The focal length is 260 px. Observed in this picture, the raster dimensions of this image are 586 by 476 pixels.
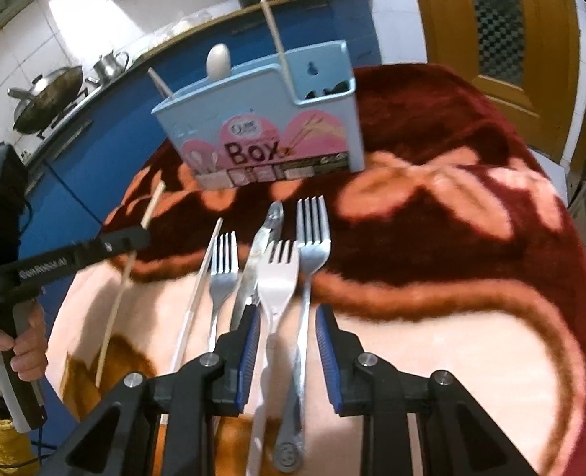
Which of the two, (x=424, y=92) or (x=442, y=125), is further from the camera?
(x=424, y=92)

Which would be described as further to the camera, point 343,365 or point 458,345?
point 458,345

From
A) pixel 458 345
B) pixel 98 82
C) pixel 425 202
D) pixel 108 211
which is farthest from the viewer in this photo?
pixel 98 82

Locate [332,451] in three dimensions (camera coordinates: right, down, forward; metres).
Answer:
(0.021, 0.109, 0.096)

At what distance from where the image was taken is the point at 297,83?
0.220 m

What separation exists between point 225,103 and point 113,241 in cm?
14.0

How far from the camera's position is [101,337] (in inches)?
7.46

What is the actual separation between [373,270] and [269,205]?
0.359 feet

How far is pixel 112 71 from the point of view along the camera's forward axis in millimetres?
678

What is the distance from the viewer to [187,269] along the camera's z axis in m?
0.207

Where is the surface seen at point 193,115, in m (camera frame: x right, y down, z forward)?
(-0.089, -0.111, 0.200)

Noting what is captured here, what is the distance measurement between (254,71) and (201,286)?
6.69 inches

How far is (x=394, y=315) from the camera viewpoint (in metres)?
0.133

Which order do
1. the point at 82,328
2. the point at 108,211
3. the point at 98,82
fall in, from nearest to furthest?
the point at 82,328, the point at 108,211, the point at 98,82

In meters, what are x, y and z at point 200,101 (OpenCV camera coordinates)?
(-0.077, -0.117, 0.186)

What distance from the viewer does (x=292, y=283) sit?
6.24 inches

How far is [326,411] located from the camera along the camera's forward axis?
4.42 inches

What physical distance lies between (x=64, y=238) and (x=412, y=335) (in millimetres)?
835

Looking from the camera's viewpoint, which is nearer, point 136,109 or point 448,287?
point 448,287

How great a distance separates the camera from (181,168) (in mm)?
340

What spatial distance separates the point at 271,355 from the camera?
0.460 ft

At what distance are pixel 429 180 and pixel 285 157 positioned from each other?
12.6 centimetres

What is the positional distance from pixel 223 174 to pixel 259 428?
0.226 meters
